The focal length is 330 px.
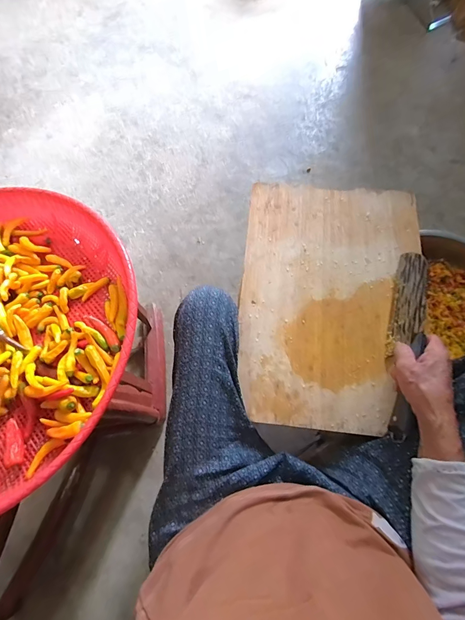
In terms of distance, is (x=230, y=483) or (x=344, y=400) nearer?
(x=230, y=483)

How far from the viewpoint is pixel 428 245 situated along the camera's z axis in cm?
89.2

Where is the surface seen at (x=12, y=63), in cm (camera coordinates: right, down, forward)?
(-91.3, -102.3, 135.3)

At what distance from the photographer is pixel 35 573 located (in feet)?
2.306

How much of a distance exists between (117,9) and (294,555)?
2.047 metres

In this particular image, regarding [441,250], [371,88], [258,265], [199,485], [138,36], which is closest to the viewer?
[199,485]

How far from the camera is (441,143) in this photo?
3.488ft

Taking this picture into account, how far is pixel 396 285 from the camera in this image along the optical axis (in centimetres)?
55.6

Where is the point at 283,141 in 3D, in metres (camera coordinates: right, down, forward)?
(0.176, -0.576, 1.119)

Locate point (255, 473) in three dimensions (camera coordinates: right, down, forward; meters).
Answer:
(0.033, 0.232, 0.463)

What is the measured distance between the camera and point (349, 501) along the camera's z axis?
401 mm

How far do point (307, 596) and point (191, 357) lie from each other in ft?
0.932

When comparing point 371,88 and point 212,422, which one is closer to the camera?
point 212,422

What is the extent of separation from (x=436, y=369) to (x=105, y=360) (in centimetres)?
42.2

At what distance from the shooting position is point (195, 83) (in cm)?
123.8

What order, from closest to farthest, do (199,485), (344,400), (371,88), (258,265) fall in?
(199,485) < (344,400) < (258,265) < (371,88)

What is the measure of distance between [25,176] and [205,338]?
1.062 metres

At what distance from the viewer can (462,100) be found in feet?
3.533

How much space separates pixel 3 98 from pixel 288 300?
4.842 ft

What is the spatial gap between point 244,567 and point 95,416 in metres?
0.222

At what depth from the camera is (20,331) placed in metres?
0.479

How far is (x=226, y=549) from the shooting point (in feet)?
1.179

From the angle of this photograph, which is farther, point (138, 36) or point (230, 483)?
point (138, 36)
